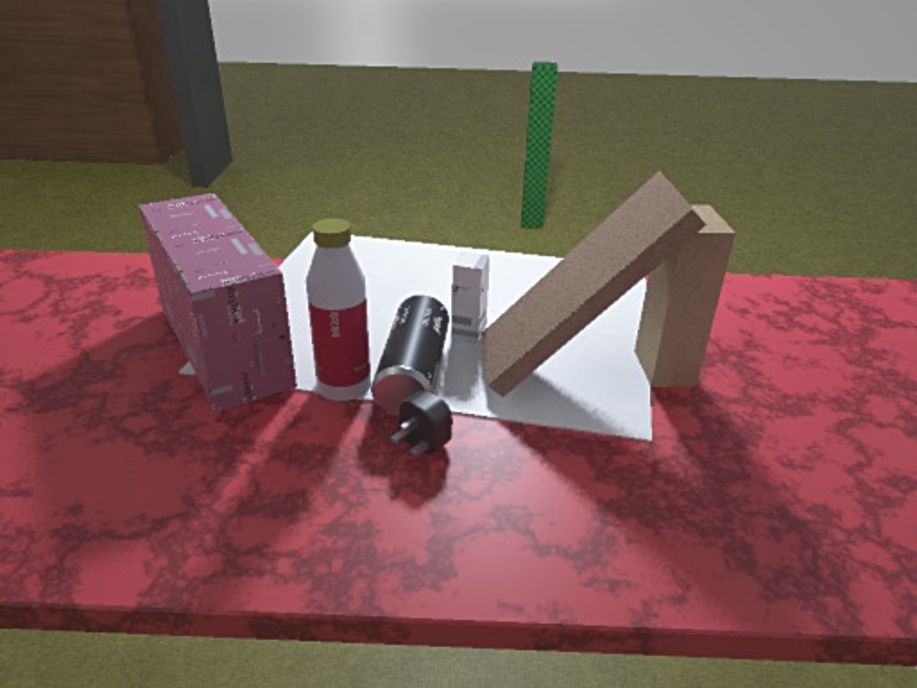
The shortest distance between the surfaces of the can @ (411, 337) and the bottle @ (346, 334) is 1.0 centimetres.
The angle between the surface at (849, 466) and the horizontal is 0 deg.
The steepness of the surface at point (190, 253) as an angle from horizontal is 0 deg.
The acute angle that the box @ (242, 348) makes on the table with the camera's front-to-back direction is 32 deg.
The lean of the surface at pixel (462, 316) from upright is 0 deg.
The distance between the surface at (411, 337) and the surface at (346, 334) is 5.9 centimetres.
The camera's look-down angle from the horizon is 33 deg.
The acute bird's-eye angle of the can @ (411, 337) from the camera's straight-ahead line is 5 deg.
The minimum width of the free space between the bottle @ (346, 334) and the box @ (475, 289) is 10.2 centimetres.
